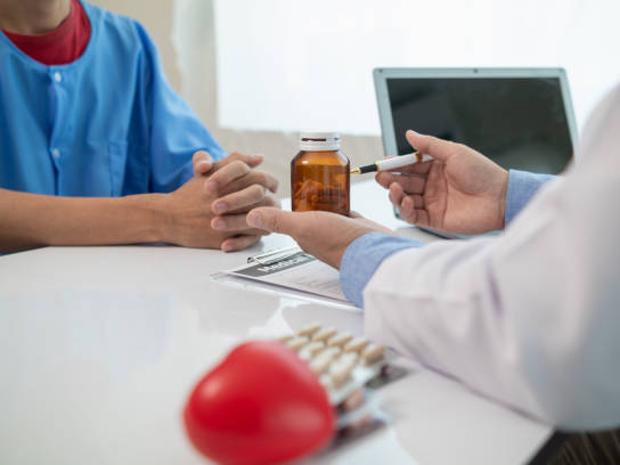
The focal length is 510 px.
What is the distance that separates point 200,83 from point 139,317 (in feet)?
8.06

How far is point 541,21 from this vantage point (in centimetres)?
174

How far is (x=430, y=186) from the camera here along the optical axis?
963 mm

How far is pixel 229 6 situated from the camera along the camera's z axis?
2582 mm

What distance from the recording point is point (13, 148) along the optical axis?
3.70 feet

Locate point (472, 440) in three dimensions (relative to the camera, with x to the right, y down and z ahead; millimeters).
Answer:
(109, 140, 343)

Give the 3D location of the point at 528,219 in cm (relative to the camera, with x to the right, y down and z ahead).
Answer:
(15, -1, 34)

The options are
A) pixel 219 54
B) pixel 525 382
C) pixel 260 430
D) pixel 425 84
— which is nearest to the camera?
pixel 260 430

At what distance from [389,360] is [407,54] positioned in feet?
6.01

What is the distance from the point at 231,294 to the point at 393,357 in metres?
0.25

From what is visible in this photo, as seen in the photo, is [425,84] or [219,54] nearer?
[425,84]

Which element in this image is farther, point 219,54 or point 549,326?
point 219,54

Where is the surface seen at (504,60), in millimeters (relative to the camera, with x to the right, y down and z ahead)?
(706, -623, 1844)

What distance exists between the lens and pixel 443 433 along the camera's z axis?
0.35 meters

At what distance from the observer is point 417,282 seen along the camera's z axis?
0.42 meters

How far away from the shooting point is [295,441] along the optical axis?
0.95 ft

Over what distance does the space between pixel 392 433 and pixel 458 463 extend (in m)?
0.05

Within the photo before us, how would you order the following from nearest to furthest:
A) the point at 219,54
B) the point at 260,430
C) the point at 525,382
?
the point at 260,430
the point at 525,382
the point at 219,54

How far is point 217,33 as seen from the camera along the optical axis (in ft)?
8.75

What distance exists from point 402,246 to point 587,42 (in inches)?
60.8

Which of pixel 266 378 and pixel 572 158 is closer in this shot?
pixel 266 378

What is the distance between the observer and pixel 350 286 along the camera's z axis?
0.55m

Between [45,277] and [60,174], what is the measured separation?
1.74 feet
